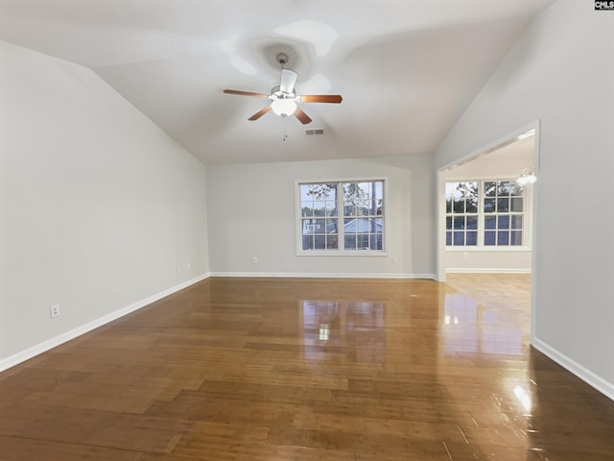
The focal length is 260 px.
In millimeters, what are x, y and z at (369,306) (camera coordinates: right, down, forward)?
(896, 1088, 3750)

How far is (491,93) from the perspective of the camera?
3.12 m

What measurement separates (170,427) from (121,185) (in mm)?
3171

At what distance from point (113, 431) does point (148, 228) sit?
120 inches

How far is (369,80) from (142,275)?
4181mm

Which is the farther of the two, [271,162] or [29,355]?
[271,162]

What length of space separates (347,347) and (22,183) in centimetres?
347

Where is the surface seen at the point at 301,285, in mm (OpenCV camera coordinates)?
(-99, 1036, 4938)

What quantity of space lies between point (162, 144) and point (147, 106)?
715mm

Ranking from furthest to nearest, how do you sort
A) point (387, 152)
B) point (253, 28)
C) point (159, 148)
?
point (387, 152) → point (159, 148) → point (253, 28)

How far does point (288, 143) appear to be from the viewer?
4.87 metres

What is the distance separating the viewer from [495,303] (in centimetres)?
383

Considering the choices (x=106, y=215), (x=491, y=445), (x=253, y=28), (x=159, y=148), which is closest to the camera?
(x=491, y=445)

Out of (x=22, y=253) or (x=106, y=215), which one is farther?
(x=106, y=215)

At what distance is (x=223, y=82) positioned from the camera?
3.27 meters

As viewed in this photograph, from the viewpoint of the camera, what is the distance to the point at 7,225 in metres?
2.36

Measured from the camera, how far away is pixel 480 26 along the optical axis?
2514mm

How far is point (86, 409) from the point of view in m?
1.81

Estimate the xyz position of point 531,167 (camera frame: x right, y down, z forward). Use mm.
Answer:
(4557, -1278, 5348)

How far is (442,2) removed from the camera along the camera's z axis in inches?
87.4

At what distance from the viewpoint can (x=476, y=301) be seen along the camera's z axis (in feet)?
12.9

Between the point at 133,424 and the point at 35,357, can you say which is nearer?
the point at 133,424

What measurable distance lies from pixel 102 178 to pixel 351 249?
4.39 meters
